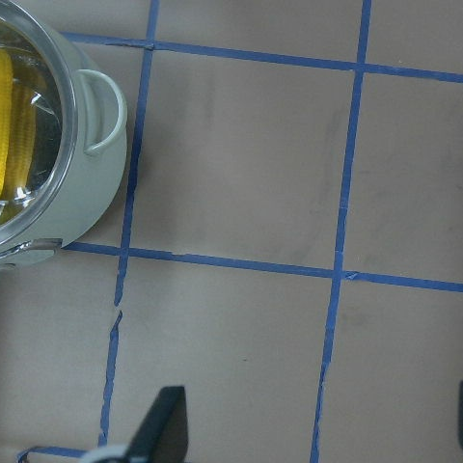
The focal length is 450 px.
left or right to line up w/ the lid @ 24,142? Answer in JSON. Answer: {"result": "left"}
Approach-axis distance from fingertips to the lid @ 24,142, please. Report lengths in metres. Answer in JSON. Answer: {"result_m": 0.314}
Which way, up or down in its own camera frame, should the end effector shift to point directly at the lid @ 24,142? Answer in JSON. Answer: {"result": "up"}
